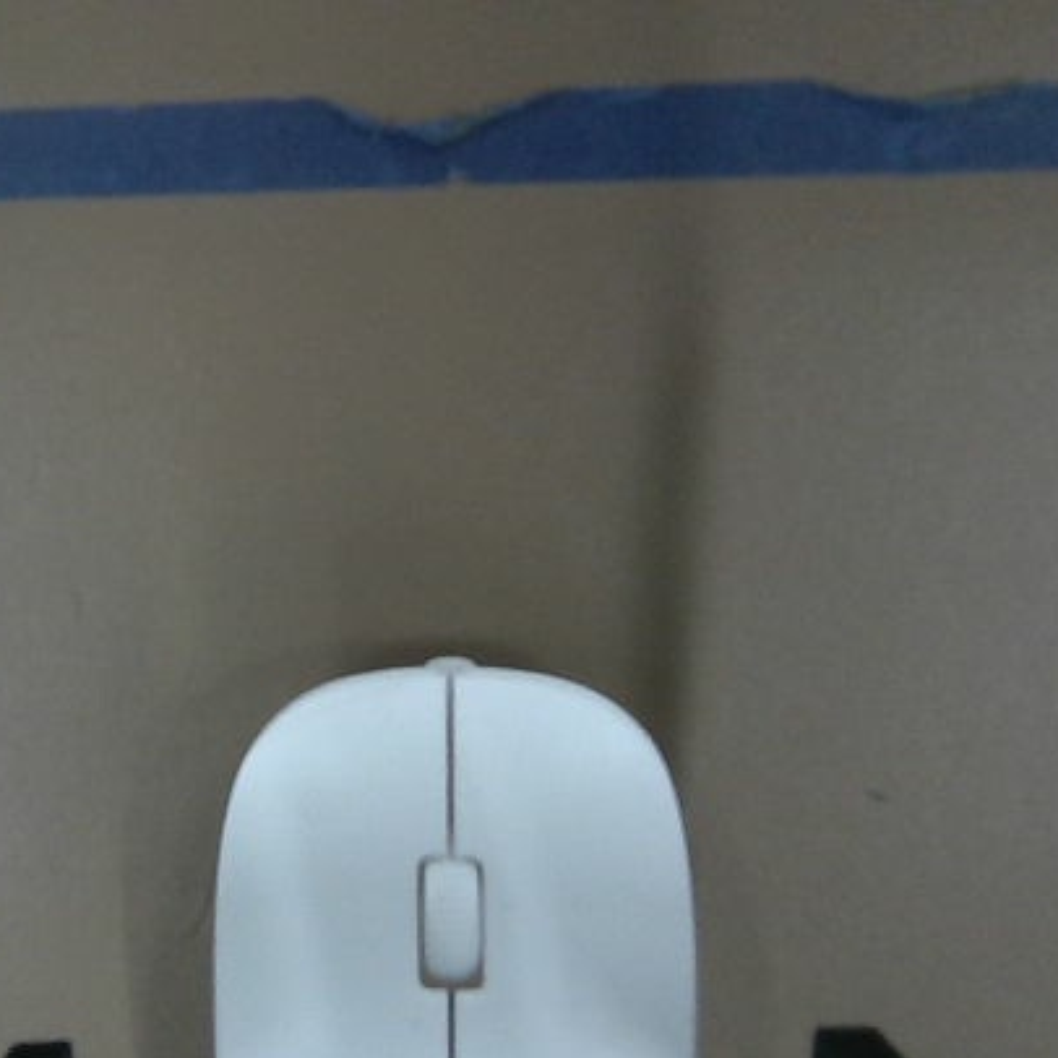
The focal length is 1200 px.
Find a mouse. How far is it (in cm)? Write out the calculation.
Pixel: (454, 897)
Opposite edges: (214, 953), (694, 953)
Apparent size = 694 − 214 = 480 px
Actual size ≈ 5.7 cm
Distance from the camera = focal length × actual size ÷ apparent size = 1200 × 5.7 ÷ 480 = 14.2 cm
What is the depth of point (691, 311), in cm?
14.0
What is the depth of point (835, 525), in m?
0.145
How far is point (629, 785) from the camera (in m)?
0.141
